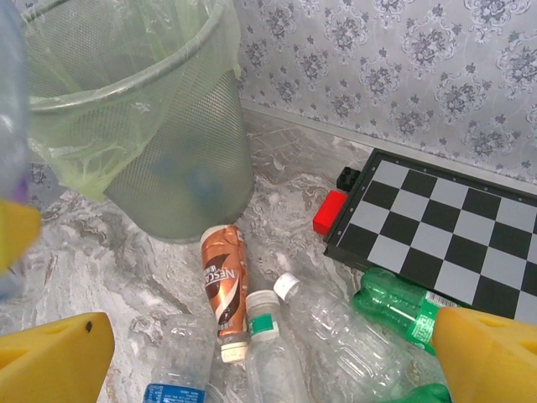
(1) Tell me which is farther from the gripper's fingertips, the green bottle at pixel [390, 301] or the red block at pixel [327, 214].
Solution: red block
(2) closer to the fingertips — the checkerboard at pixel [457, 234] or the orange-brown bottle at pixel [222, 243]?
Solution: orange-brown bottle
